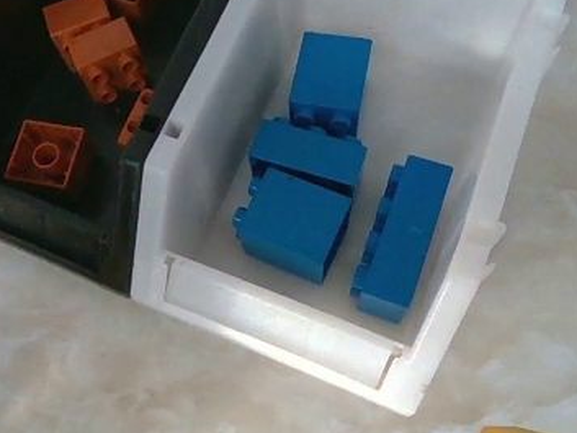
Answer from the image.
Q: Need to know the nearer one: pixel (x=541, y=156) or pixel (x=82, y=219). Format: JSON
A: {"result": "pixel (x=82, y=219)"}
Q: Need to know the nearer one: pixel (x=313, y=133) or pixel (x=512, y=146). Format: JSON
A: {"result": "pixel (x=512, y=146)"}
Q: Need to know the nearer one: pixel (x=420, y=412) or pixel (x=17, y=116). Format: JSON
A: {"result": "pixel (x=420, y=412)"}
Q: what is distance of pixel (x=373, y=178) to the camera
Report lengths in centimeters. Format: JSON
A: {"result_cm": 30.6}
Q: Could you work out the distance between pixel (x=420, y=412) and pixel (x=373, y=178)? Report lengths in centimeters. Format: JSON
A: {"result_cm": 10.5}
